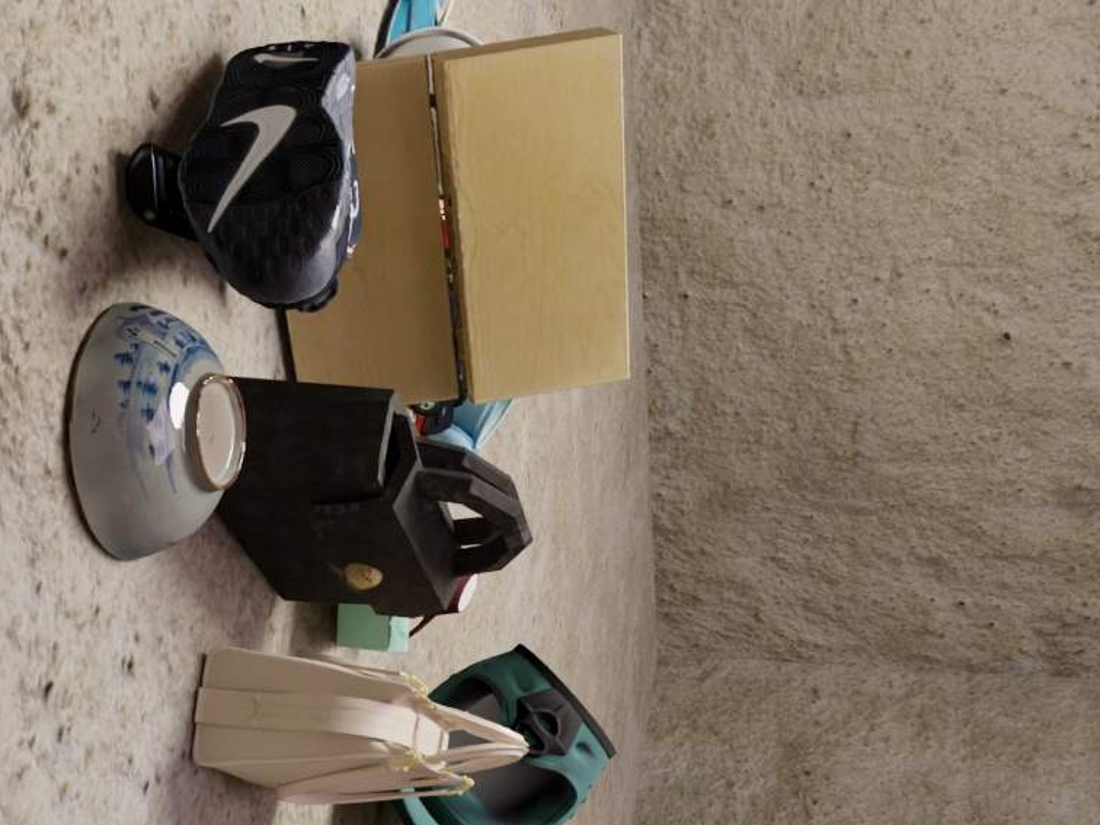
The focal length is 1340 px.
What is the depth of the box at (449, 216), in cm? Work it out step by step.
Edge pixels: (482, 44), (479, 401)
Actual size ≈ 25.5 cm
Size in the image = √((482 - 479)² + (401 - 44)²) = 357 px
Distance from the camera = focal length × actual size / size in the image = 1340 × 25.5 / 357 = 95.7 cm
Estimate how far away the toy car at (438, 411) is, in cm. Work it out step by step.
Edge pixels: (451, 254), (415, 428)
Actual size ≈ 15.4 cm
Size in the image = √((451 - 415)² + (428 - 254)²) = 178 px
Distance from the camera = focal length × actual size / size in the image = 1340 × 15.4 / 178 = 115.9 cm
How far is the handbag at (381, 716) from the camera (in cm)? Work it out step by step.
Edge pixels: (193, 709), (529, 749)
Actual size ≈ 22.9 cm
Size in the image = √((529 - 193)² + (749 - 709)²) = 338 px
Distance from the camera = focal length × actual size / size in the image = 1340 × 22.9 / 338 = 90.8 cm
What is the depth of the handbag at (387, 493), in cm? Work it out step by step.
Edge pixels: (215, 511), (524, 511)
Actual size ≈ 20.7 cm
Size in the image = 524 - 215 = 309 px
Distance from the camera = focal length × actual size / size in the image = 1340 × 20.7 / 309 = 89.8 cm
